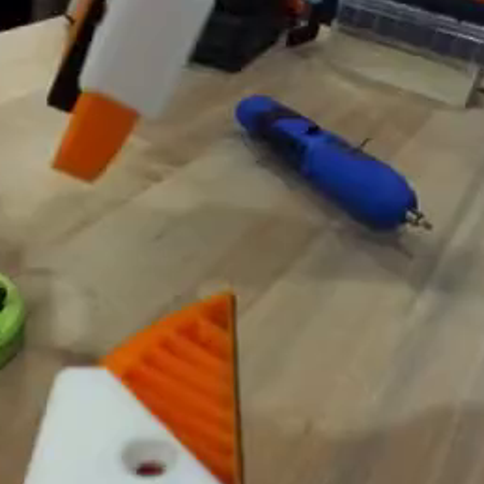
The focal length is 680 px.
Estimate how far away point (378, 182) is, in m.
0.53
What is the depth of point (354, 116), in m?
0.74
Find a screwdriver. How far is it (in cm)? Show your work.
Location: (326, 157)
Endpoints: (318, 189), (346, 143)
Size in pixels = sqrt((346 - 318)^2 + (189 - 143)^2) = 54 px
Actual size ≈ 4.5 cm
Distance = focal length * actual size / size in pixels = 680 * 4.5 / 54 = 56.7 cm
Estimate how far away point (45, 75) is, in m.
0.69
